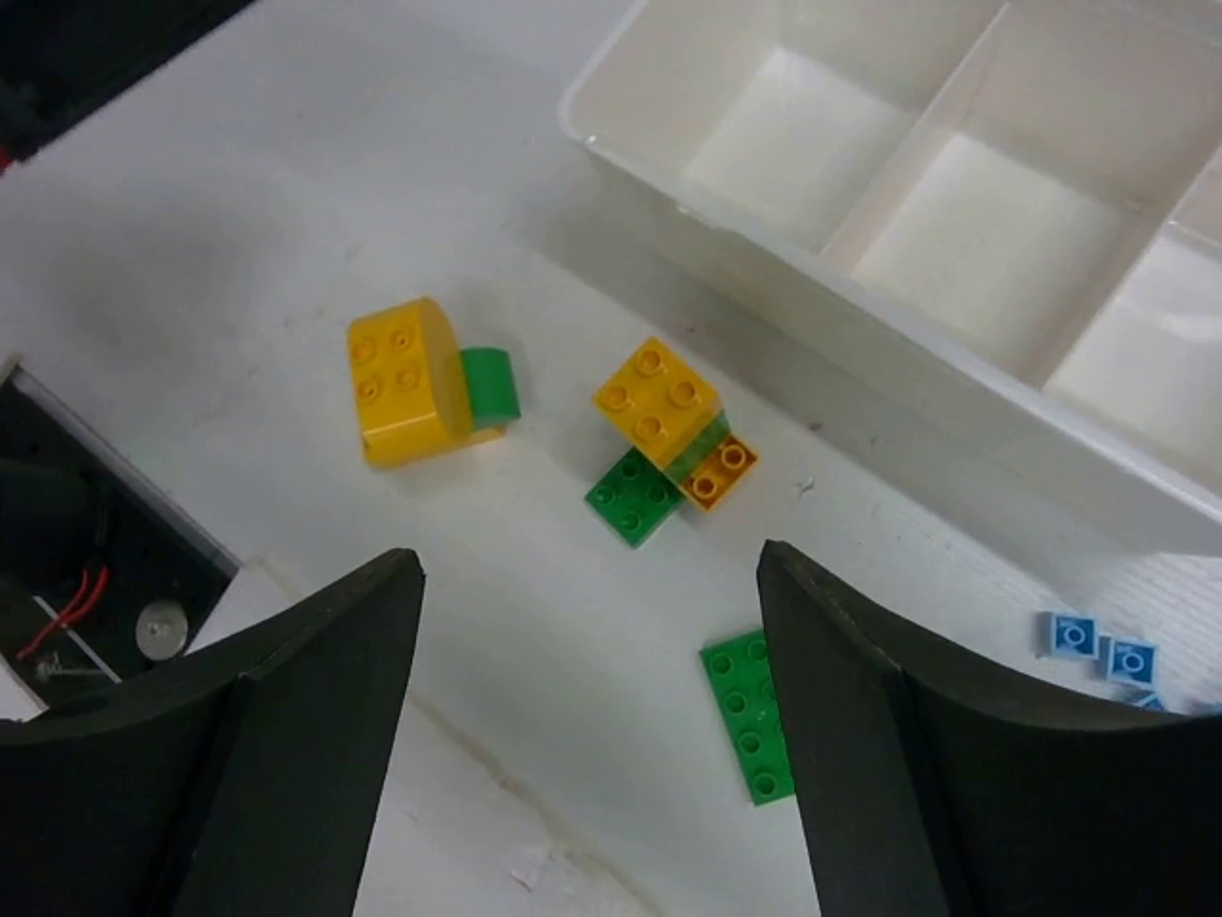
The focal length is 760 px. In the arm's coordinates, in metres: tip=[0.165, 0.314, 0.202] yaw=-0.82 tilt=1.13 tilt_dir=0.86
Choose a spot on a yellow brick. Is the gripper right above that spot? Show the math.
Yellow brick: at (655, 400)
Where the gripper would land: (702, 607)
Offset right in the image ≈ -0.002 m
Offset up in the image ≈ 0.064 m
Image right, in the arm's axes = (cos(yaw), sin(yaw)) = (cos(-0.82), sin(-0.82)) = (0.682, -0.731)
Image up, in the arm's axes = (-sin(yaw), cos(yaw)) = (0.731, 0.682)
Move = offset right · image right + offset up · image up = -0.002 · (0.682, -0.731) + 0.064 · (0.731, 0.682) = (0.045, 0.045) m
Goal = tip + move = (0.165, 0.314) + (0.045, 0.045) = (0.210, 0.359) m
Distance to move = √(0.045² + 0.045²) = 0.064 m
Lined up (within 0.02 m)? 0.064 ≥ 0.02, so no
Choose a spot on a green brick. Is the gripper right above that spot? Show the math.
Green brick: at (736, 667)
Where the gripper would land: (702, 607)
Offset right in the image ≈ 0.014 m
Offset up in the image ≈ -0.025 m
Image right, in the arm's axes = (cos(yaw), sin(yaw)) = (cos(-0.82), sin(-0.82)) = (0.682, -0.731)
Image up, in the arm's axes = (-sin(yaw), cos(yaw)) = (0.731, 0.682)
Move = offset right · image right + offset up · image up = 0.014 · (0.682, -0.731) + (-0.025) · (0.731, 0.682) = (-0.009, -0.027) m
Goal = tip + move = (0.165, 0.314) + (-0.009, -0.027) = (0.156, 0.287) m
Distance to move = √((-0.009)² + (-0.027)²) = 0.028 m
Lined up (within 0.02 m)? 0.028 ≥ 0.02, so no
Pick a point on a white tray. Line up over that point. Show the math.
White tray: at (978, 182)
Where the gripper would land: (702, 607)
Offset right in the image ≈ 0.127 m
Offset up in the image ≈ 0.174 m
Image right, in the arm's axes = (cos(yaw), sin(yaw)) = (cos(-0.82), sin(-0.82)) = (0.682, -0.731)
Image up, in the arm's axes = (-sin(yaw), cos(yaw)) = (0.731, 0.682)
Move = offset right · image right + offset up · image up = 0.127 · (0.682, -0.731) + 0.174 · (0.731, 0.682) = (0.214, 0.026) m
Goal = tip + move = (0.165, 0.314) + (0.214, 0.026) = (0.379, 0.340) m
Distance to move = √(0.214² + 0.026²) = 0.216 m
Lined up before moving (within 0.02 m)? 0.216 ≥ 0.02, so no
